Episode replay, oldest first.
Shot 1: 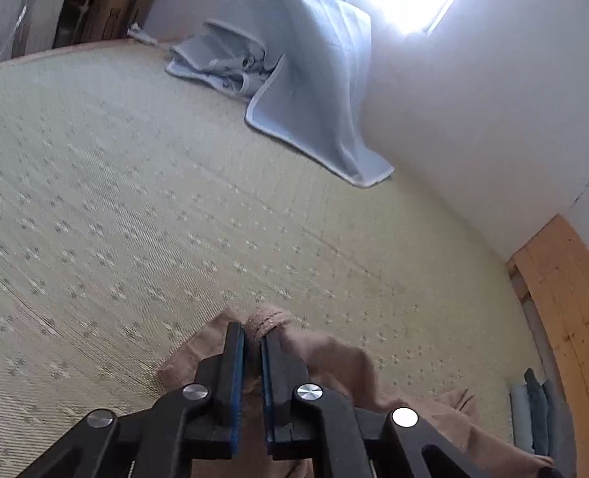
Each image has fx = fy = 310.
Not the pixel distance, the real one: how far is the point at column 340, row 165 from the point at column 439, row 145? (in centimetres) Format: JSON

{"estimate_cm": 72.9}

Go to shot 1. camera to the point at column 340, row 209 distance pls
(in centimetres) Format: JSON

{"estimate_cm": 60.3}

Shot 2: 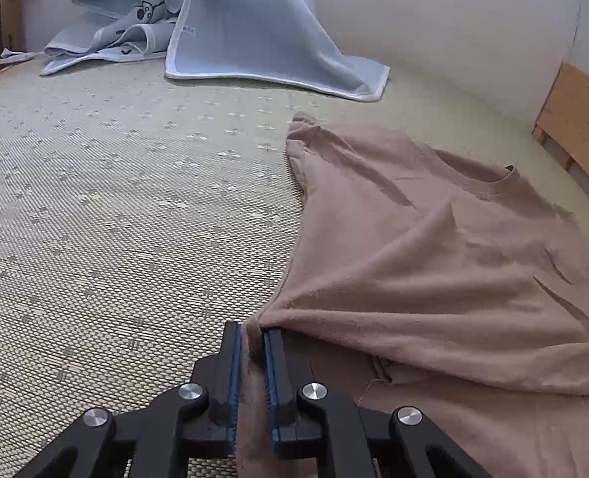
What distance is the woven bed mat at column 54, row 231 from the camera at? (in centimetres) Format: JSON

{"estimate_cm": 15.4}

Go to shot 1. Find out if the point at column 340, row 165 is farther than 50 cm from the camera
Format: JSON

{"estimate": true}

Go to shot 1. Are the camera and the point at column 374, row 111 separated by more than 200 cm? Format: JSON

{"estimate": false}

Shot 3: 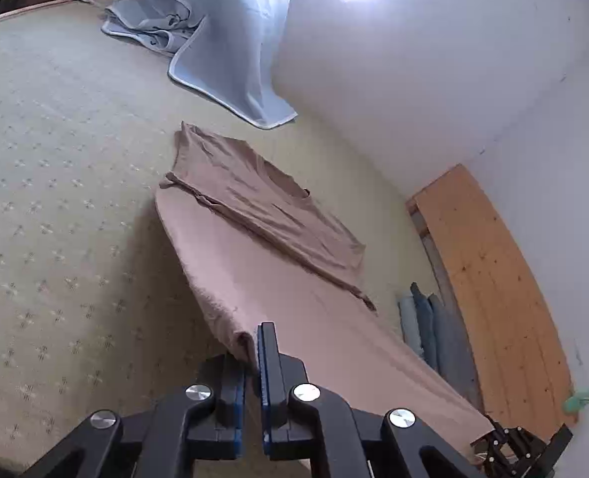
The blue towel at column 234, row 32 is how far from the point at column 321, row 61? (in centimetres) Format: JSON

{"estimate_cm": 60.4}

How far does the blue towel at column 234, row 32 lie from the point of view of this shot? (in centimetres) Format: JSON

{"estimate_cm": 78.1}

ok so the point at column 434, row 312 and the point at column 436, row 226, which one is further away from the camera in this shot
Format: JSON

{"estimate": "point at column 436, row 226"}

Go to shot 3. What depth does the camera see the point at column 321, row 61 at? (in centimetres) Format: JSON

{"estimate_cm": 126.4}

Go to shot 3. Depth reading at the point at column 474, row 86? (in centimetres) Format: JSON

{"estimate_cm": 128.6}

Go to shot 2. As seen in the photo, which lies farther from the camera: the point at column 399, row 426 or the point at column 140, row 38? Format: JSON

{"estimate": "point at column 140, row 38"}

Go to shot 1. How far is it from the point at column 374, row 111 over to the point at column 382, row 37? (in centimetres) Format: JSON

{"estimate_cm": 32.7}

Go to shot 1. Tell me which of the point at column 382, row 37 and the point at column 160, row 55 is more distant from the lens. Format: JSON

{"estimate": "point at column 382, row 37"}

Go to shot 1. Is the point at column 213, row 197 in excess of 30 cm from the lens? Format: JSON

{"estimate": true}

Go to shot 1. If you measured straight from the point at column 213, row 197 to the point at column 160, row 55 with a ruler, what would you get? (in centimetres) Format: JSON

{"estimate_cm": 67.9}

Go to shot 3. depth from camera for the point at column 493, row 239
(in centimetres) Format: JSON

{"estimate_cm": 124.2}

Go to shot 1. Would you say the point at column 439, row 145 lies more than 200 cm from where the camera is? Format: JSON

{"estimate": false}

